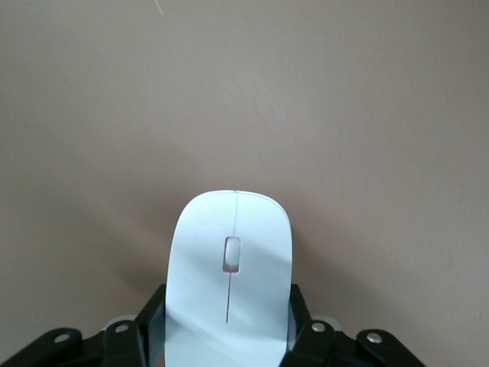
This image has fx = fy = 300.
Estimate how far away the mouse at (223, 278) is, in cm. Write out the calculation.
Actual span ≈ 5.7 cm
Opposite edges: (167, 277), (290, 280)
Apparent span = √((290 − 167)² + (280 − 277)²) = 123 px
Distance from the camera = focal length × actual span ÷ apparent span = 300 × 5.7 ÷ 123 = 13.9 cm
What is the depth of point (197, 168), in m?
0.222
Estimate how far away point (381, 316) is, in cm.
22.4
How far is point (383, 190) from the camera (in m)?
0.216
